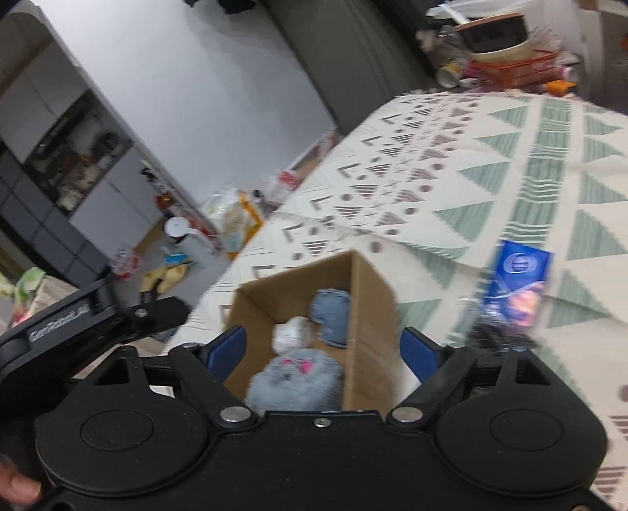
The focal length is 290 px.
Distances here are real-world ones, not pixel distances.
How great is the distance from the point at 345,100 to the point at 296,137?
0.339 m

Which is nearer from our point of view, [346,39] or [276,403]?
[276,403]

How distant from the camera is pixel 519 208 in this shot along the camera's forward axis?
285 mm

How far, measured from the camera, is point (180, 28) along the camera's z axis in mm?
905

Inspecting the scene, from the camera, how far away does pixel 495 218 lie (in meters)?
0.298

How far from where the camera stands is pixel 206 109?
1.156m

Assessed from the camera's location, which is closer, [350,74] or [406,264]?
[406,264]

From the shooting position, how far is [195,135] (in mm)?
1169

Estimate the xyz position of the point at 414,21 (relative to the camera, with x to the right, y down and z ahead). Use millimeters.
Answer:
(227, -583, 516)

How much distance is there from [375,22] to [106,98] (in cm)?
109.3

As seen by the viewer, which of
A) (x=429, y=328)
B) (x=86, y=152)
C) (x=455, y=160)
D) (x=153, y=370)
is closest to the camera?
(x=153, y=370)

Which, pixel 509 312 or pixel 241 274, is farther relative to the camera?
pixel 241 274

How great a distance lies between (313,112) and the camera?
151.8 centimetres

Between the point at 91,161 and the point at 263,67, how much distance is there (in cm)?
178.6

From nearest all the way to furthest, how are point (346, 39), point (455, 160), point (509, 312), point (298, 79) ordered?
1. point (509, 312)
2. point (455, 160)
3. point (346, 39)
4. point (298, 79)

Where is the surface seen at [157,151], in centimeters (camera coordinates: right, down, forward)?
(-72.7, -47.2, 108.7)

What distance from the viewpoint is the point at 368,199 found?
1.458ft

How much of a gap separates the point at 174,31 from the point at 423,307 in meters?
1.457

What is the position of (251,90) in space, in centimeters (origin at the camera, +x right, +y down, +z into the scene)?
(-35.1, -83.6, 125.7)

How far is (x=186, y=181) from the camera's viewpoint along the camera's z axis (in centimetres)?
121.6

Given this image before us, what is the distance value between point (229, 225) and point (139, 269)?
134.6 cm

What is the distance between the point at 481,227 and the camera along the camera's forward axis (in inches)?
11.96

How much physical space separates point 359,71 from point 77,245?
2.821 metres
